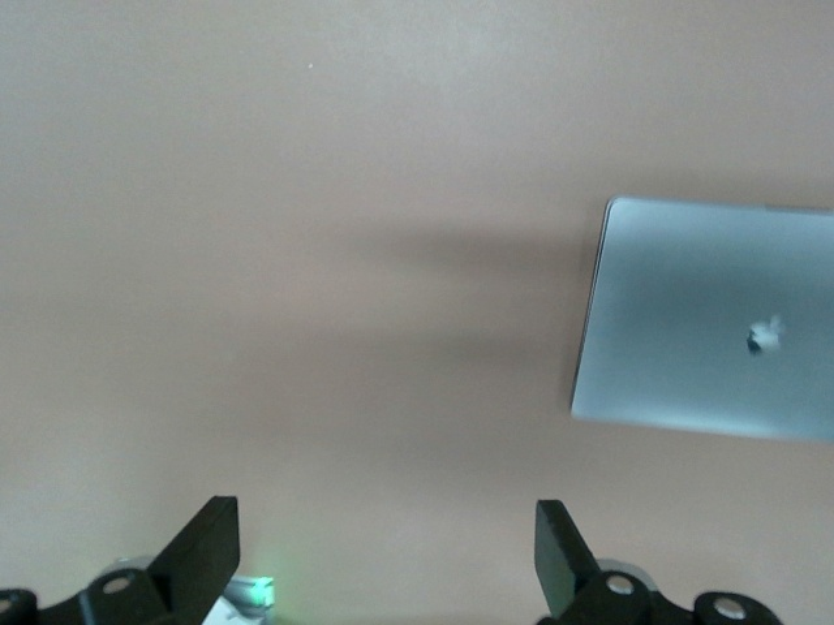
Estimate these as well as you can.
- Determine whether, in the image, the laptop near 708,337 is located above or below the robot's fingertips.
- In the image, the laptop near 708,337 is above the robot's fingertips.
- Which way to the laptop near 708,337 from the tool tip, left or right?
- I'd say right.
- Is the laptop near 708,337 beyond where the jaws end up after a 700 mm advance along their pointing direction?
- no
